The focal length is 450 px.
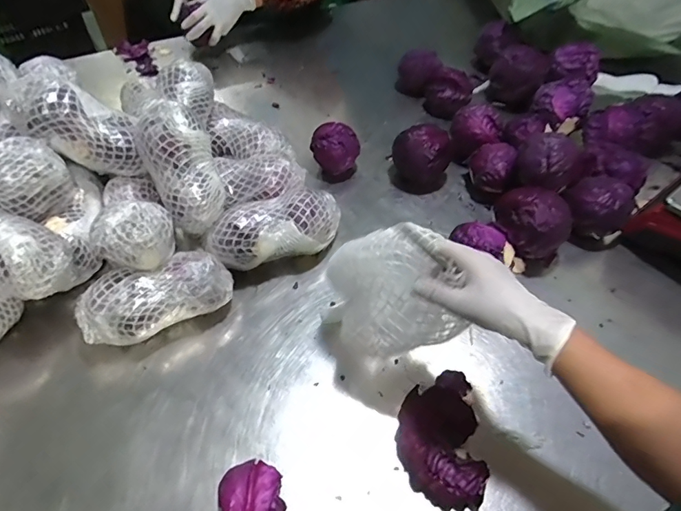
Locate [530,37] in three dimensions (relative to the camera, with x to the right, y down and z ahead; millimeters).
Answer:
(428, -491, 993)

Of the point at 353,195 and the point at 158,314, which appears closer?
the point at 158,314

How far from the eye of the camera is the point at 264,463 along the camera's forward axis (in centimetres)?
50.1

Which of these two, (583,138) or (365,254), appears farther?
(583,138)

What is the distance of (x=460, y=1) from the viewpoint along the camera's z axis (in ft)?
4.081

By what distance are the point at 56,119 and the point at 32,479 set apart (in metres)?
0.431

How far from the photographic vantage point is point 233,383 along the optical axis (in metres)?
0.566

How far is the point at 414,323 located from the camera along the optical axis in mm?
459

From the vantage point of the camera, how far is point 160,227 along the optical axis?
550 millimetres

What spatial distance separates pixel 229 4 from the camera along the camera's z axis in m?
0.966

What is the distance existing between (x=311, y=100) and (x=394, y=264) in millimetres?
578

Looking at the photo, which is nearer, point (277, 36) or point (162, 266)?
point (162, 266)

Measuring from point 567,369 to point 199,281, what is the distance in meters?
0.425

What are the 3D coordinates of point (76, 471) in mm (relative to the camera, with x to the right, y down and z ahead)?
(-296, 241, 508)

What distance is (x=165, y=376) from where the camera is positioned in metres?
0.576

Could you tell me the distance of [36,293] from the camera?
0.528 meters

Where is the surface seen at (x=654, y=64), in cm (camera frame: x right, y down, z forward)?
(79.2, -48.2, 110.7)

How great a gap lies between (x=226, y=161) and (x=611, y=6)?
988 millimetres

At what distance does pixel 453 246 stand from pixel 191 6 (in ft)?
2.902

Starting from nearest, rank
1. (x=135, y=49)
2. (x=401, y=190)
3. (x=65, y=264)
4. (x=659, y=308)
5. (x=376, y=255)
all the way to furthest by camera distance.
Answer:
(x=376, y=255), (x=65, y=264), (x=659, y=308), (x=401, y=190), (x=135, y=49)

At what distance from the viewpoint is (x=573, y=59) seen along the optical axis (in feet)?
2.985

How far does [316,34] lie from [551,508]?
1125 mm

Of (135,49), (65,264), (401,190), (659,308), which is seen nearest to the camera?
(65,264)
